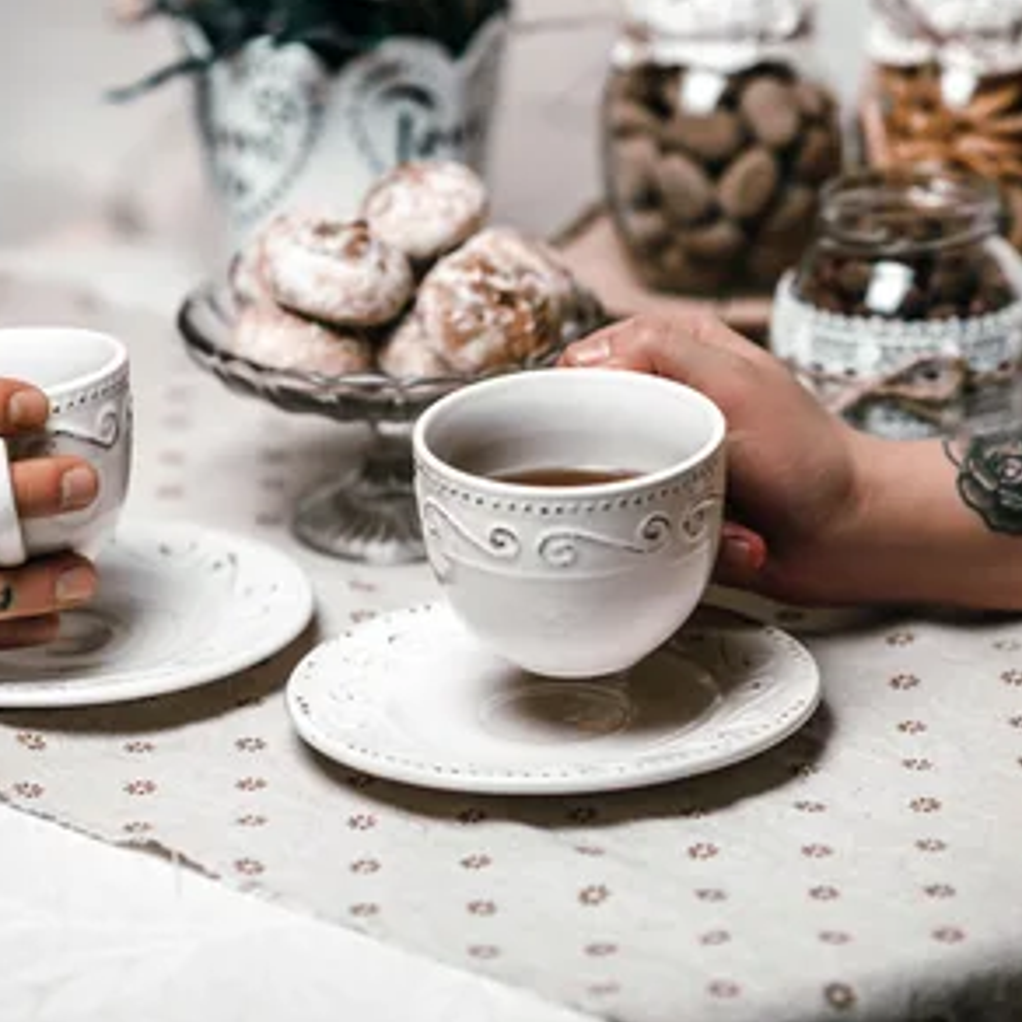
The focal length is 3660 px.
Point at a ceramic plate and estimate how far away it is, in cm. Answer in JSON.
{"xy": [533, 719], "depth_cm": 115.2}
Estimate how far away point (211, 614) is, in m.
1.23
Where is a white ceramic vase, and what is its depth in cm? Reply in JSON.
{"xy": [341, 120], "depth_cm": 145.8}
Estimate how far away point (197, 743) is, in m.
1.16
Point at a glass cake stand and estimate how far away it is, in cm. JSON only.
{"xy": [351, 400], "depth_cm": 126.4}
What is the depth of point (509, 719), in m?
1.15
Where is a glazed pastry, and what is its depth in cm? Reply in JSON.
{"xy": [488, 306], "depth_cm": 126.0}
